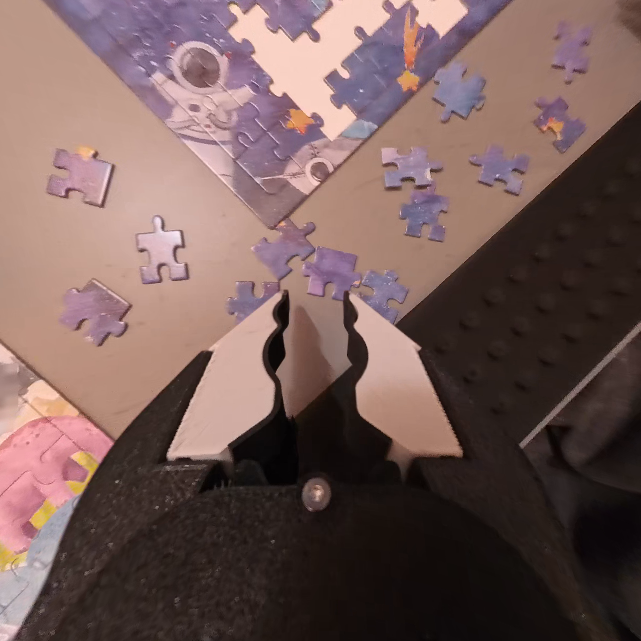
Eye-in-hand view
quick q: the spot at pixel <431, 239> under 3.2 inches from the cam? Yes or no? No.
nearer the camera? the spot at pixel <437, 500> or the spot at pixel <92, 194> The spot at pixel <437, 500>.
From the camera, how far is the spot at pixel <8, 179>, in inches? 6.2 inches.
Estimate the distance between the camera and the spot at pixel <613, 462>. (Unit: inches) 7.2 inches.
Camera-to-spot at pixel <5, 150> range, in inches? 6.2 inches.
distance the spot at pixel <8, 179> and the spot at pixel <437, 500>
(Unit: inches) 10.2 inches.
